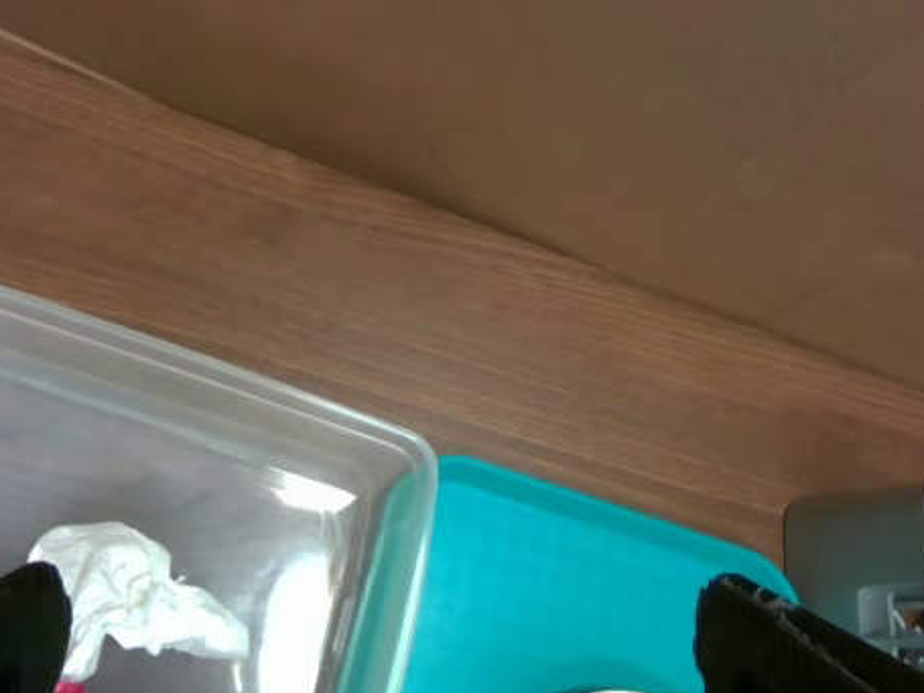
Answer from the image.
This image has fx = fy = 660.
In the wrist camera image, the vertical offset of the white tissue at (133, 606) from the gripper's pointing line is 6.6 inches down.
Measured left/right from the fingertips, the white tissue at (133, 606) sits 4.7 inches to the left.
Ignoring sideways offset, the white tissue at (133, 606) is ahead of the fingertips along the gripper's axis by 6.3 inches.
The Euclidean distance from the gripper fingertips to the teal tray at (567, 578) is 14.4 inches.
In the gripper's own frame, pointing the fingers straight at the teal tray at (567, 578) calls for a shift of 4.6 inches to the right and 9.4 inches down.
